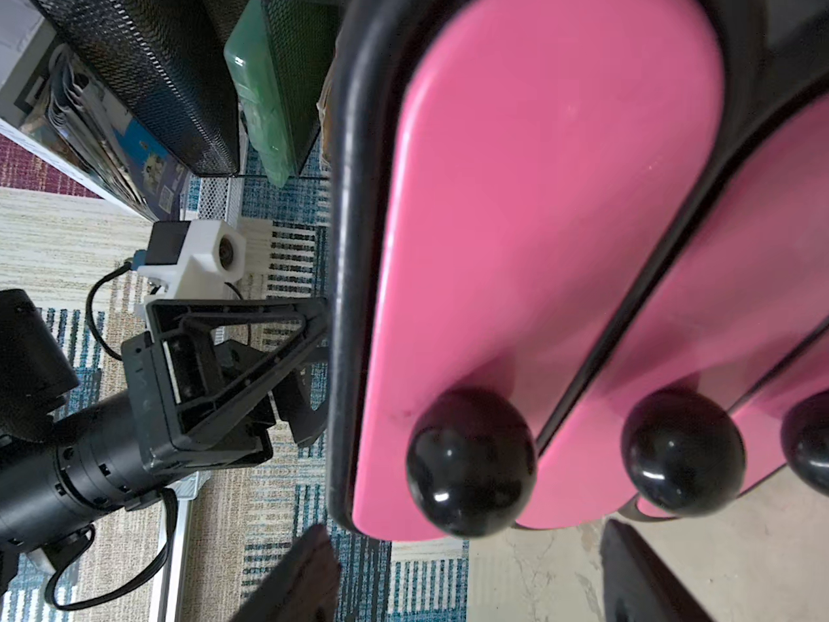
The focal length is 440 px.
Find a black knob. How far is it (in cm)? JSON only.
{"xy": [472, 447], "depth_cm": 9.5}
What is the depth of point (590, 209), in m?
0.072
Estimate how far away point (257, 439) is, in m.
0.266
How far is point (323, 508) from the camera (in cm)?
65.6
